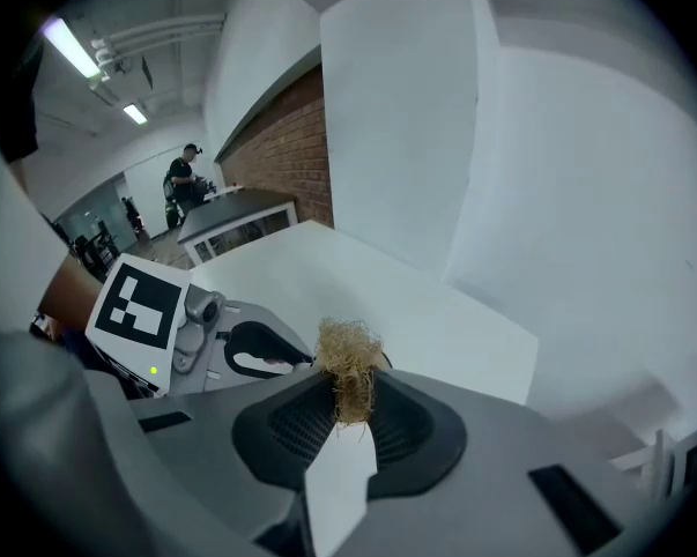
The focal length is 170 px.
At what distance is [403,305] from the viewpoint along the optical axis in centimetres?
33.4

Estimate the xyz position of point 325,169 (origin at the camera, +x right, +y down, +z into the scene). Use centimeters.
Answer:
(-11.8, -54.5, 78.5)

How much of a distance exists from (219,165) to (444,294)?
4616 mm

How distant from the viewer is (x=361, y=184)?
43.4 centimetres

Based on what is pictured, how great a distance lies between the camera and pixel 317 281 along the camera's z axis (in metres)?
0.402

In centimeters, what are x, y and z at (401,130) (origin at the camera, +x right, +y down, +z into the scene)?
(10.5, -30.1, 28.1)

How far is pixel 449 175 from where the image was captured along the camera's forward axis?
10.27 inches

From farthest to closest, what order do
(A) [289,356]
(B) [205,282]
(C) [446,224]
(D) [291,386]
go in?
(B) [205,282]
(C) [446,224]
(A) [289,356]
(D) [291,386]

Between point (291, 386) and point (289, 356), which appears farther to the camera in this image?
point (289, 356)

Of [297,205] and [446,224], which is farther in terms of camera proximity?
[297,205]

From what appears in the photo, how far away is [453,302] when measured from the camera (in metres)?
0.329

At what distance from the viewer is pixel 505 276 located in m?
0.260

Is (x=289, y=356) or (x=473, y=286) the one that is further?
(x=473, y=286)

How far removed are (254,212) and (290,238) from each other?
595mm

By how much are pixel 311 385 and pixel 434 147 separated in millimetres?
386

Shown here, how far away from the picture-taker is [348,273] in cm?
41.9

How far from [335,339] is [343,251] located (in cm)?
40.6

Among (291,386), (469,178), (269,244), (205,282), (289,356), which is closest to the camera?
(291,386)

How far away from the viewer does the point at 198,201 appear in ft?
6.533

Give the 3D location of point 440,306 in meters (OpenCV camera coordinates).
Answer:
(0.186, 0.057, 0.323)

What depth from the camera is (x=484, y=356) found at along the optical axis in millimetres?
231

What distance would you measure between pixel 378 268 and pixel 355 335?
33.3 centimetres

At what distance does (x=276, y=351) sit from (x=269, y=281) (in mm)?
267
